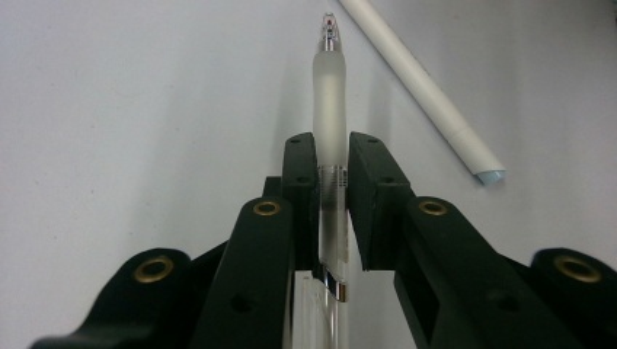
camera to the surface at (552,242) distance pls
14.3 cm
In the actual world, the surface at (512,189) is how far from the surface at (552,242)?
2.8 cm
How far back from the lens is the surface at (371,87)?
17.3 cm
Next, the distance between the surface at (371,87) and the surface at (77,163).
16.2 cm
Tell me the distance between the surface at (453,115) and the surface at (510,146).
3.5 cm
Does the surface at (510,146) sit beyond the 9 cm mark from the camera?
Yep
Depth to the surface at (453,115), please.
15.4 cm
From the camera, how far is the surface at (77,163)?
16.5 cm
